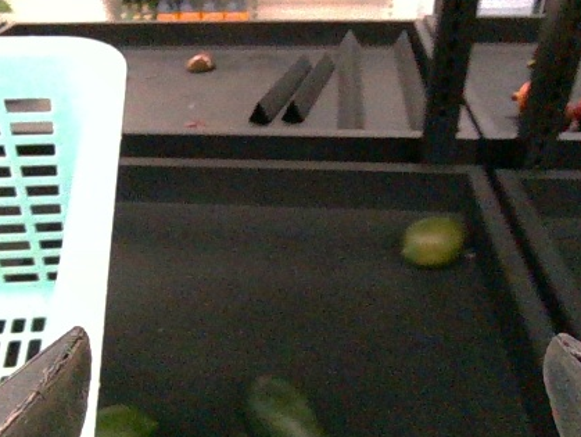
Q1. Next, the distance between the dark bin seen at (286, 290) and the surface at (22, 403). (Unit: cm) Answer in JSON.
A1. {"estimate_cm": 63.9}

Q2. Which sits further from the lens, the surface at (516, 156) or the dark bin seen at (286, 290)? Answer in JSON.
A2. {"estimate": "surface at (516, 156)"}

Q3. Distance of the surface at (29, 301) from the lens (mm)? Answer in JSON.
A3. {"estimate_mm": 402}

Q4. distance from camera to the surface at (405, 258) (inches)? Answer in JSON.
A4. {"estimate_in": 31.1}

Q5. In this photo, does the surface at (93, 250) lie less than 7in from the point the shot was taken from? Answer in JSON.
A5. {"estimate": false}

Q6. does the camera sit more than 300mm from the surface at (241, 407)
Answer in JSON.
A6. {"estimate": true}

